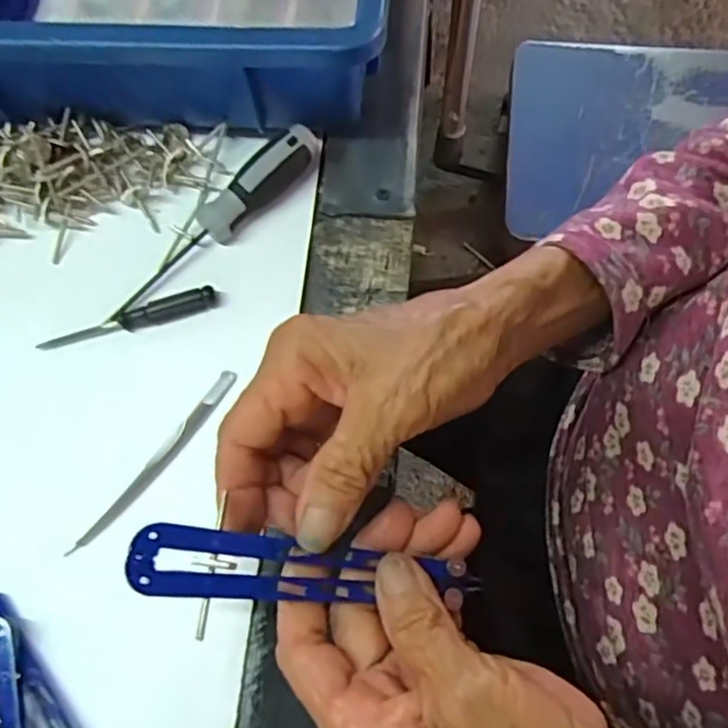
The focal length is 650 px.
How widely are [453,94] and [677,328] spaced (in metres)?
0.83

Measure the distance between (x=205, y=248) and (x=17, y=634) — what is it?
201 millimetres

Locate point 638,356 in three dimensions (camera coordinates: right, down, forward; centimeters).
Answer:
(11.8, -0.3, 28.2)

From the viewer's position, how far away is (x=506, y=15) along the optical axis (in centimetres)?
139.2

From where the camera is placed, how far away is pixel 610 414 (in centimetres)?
29.3

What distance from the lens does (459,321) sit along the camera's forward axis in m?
0.22

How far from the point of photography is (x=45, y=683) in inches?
10.71

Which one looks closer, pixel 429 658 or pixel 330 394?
pixel 429 658

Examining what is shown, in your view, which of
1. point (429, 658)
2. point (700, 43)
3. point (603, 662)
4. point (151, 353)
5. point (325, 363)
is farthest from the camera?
point (700, 43)

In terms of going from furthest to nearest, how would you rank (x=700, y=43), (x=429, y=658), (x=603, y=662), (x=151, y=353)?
(x=700, y=43) > (x=151, y=353) > (x=603, y=662) > (x=429, y=658)

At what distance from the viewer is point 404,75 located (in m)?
0.39

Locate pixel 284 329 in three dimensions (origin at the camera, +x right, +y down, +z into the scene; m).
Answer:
(-0.028, -0.012, 0.233)

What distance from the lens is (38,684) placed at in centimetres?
27.1

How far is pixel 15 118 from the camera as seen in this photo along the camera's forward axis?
0.37 m

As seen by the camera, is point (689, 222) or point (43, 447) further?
point (43, 447)

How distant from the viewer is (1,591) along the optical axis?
11.28 inches

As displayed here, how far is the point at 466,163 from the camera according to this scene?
1.14m

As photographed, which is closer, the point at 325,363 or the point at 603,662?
the point at 325,363

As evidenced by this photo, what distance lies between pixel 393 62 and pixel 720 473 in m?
0.30

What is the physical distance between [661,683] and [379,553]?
0.13 metres

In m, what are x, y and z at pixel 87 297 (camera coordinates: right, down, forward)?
(-0.146, -0.035, 0.344)

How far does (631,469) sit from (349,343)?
0.468 feet

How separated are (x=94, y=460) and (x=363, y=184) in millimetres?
201
